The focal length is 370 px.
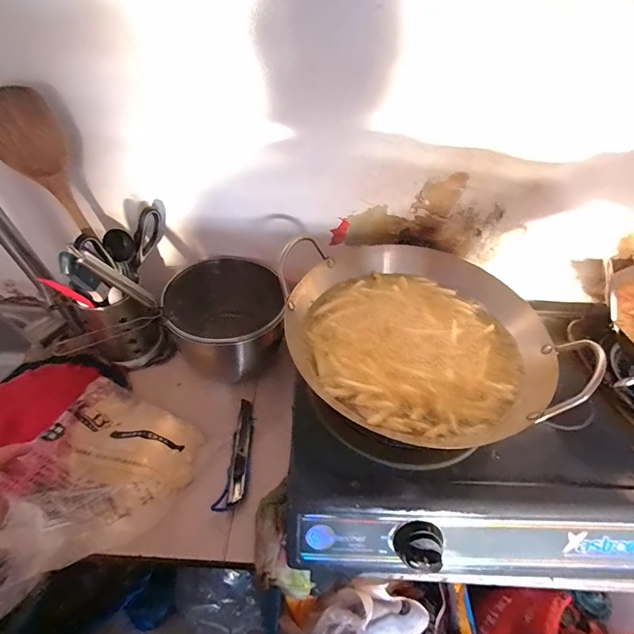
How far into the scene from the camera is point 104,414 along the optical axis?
503 mm

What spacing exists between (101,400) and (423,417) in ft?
1.420

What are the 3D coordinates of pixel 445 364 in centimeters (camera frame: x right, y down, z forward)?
(15.4, 5.7, 44.5)

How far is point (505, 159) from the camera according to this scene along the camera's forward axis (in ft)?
1.583

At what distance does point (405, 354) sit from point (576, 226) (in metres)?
0.352

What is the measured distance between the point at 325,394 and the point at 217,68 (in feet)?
1.982

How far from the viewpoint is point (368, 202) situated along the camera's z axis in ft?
1.753

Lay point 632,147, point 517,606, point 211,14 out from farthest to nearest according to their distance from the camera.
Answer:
point 517,606 → point 211,14 → point 632,147

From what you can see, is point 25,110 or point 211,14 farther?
point 211,14

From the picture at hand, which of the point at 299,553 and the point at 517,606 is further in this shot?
the point at 517,606

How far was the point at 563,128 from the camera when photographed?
46.0cm

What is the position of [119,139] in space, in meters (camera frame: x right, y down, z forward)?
(-0.304, -0.272, 0.569)

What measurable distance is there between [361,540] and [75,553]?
0.279 meters

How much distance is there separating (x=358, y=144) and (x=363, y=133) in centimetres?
1.4

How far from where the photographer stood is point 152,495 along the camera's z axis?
425mm

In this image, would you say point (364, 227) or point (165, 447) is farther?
point (364, 227)

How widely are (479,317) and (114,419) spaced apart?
1.700 ft

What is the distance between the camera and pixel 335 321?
491 millimetres

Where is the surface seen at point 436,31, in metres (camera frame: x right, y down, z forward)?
(0.131, -0.313, 0.406)

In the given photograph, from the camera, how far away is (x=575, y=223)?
55.5cm

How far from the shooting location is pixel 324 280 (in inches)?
20.64

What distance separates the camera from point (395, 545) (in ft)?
1.340

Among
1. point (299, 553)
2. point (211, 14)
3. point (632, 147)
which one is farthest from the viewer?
point (211, 14)
